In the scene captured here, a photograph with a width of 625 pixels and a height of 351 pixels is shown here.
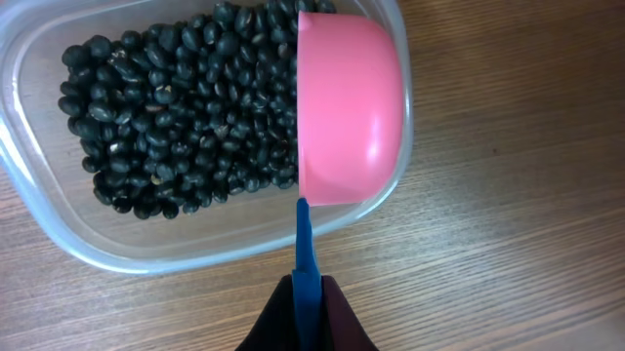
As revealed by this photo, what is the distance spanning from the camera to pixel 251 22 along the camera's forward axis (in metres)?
0.142

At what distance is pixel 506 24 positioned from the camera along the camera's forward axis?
21.1 centimetres

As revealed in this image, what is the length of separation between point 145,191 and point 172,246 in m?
0.072

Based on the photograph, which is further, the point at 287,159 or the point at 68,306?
the point at 68,306

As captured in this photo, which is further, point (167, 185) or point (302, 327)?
point (167, 185)

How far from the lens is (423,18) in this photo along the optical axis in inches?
7.84

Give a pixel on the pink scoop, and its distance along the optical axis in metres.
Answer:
(348,108), 0.113 metres

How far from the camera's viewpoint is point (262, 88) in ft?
0.517

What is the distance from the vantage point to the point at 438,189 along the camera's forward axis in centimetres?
24.5

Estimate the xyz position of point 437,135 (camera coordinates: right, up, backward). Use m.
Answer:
(0.093, 0.029, -0.229)

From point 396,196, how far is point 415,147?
39mm

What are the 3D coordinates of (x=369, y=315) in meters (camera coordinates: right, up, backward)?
(0.053, -0.122, -0.275)

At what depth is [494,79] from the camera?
0.223 metres

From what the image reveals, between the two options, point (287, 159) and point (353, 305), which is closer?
point (287, 159)

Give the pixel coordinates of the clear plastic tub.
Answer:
(88,243)

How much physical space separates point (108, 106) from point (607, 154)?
365 mm

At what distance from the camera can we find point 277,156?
0.562 ft

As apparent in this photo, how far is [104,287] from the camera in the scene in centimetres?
21.7

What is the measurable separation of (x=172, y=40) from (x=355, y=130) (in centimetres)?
9.4
